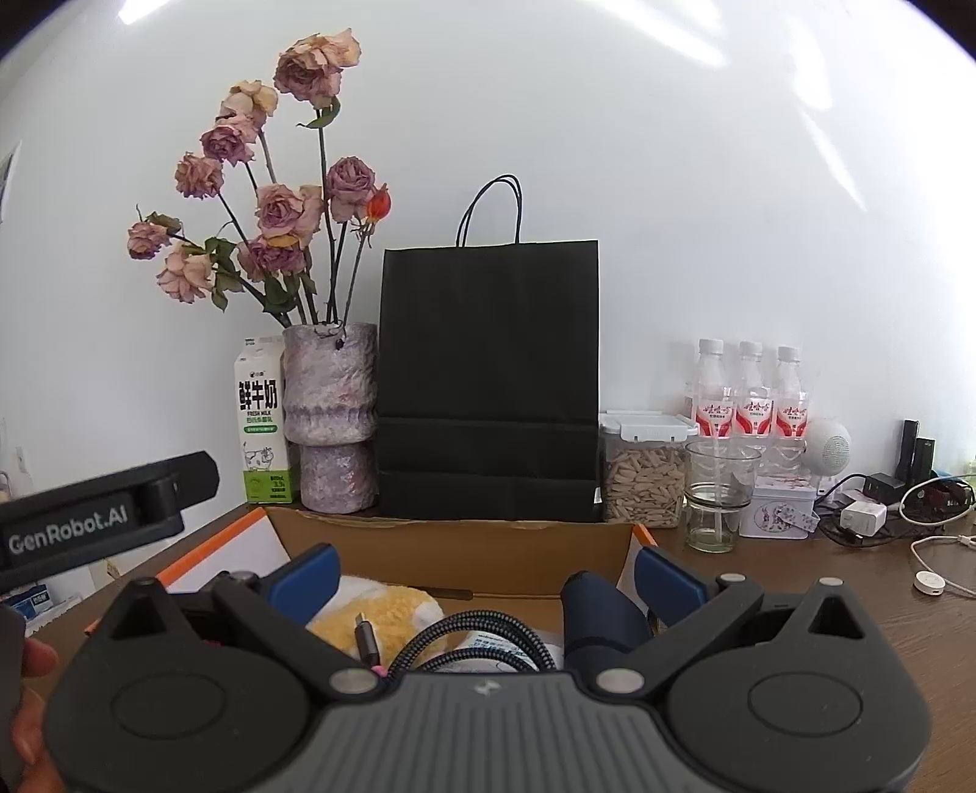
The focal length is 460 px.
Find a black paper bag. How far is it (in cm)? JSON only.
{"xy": [488, 379], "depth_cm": 50.8}
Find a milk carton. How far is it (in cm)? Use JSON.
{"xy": [261, 421], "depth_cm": 57.4}
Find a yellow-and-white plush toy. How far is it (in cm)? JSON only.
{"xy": [391, 610], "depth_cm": 25.1}
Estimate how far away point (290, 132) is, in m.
0.575
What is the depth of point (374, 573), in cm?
38.4
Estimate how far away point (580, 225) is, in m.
0.557
